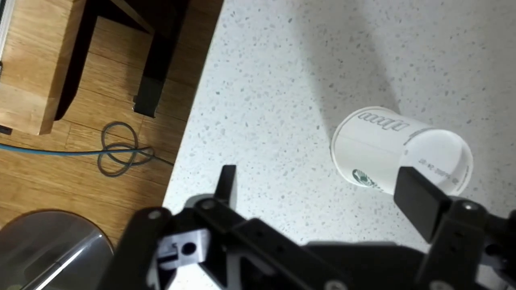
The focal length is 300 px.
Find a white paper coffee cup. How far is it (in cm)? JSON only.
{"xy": [382, 141], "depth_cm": 21.7}
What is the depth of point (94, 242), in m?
1.243
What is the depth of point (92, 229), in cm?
123.3
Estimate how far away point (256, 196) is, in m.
0.285
